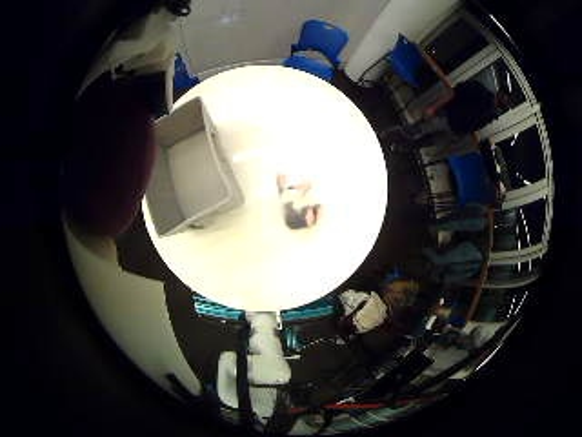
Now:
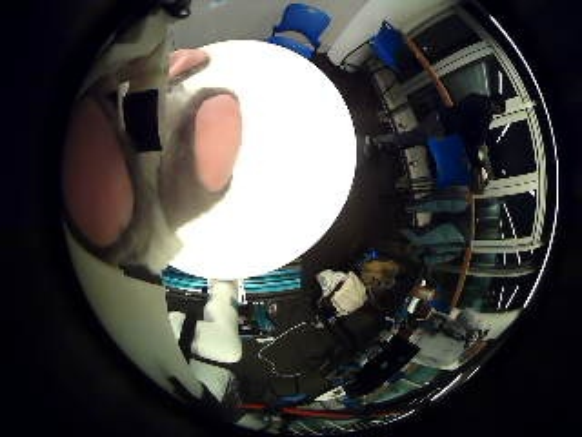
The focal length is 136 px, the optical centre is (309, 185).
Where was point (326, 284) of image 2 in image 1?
[348, 304]
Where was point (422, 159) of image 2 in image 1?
[442, 173]
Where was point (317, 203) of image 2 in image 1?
[353, 240]
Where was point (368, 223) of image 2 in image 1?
[390, 242]
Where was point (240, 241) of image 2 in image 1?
[282, 279]
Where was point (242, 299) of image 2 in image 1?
[279, 326]
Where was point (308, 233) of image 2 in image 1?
[344, 269]
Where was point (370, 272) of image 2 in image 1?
[391, 291]
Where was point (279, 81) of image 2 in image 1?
[311, 115]
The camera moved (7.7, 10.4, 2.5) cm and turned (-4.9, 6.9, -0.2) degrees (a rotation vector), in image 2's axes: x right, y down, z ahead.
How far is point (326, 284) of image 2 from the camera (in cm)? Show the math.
Same point in image 1: (348, 304)
Lens distortion: too large to triangulate
Depth by eye ≈ 102.6 cm
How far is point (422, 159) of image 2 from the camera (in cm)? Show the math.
Same point in image 1: (442, 173)
Lens distortion: too large to triangulate
Depth by eye ≈ 195.1 cm
